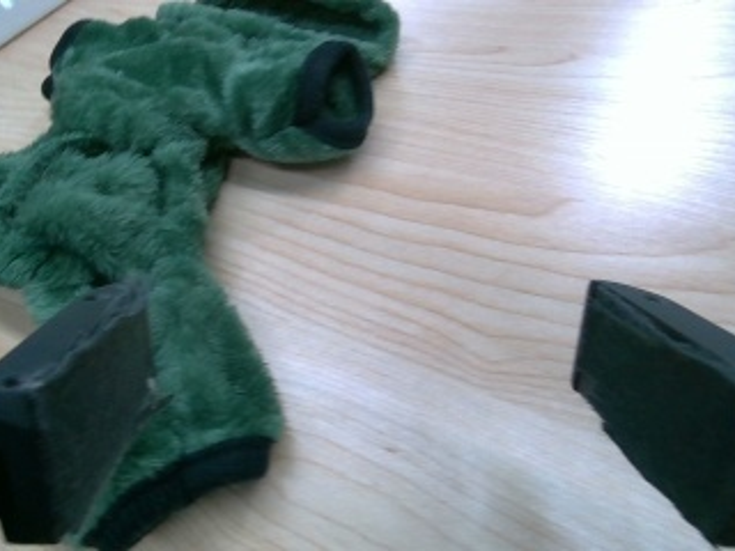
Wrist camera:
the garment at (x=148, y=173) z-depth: 7 inches
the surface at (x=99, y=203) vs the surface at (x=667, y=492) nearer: the surface at (x=667, y=492)
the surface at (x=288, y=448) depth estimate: 5 inches
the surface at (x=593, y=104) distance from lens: 9 inches
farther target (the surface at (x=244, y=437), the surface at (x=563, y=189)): the surface at (x=563, y=189)
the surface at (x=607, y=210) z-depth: 7 inches
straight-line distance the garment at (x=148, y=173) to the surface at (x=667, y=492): 7 inches
